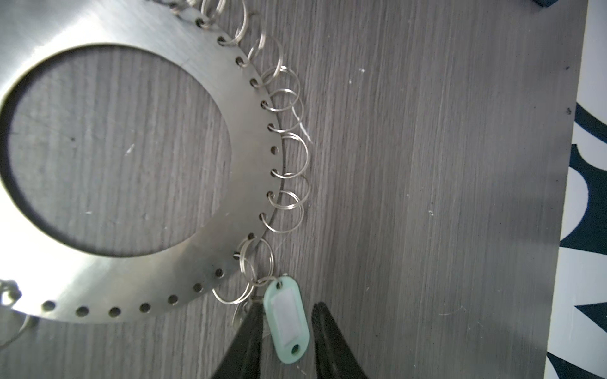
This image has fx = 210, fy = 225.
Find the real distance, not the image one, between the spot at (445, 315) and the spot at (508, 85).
204 mm.
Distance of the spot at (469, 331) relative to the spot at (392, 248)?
124 mm.
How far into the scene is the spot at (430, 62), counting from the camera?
161 mm.
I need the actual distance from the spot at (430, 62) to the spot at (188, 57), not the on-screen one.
169 mm.
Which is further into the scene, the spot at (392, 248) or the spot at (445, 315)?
The spot at (445, 315).
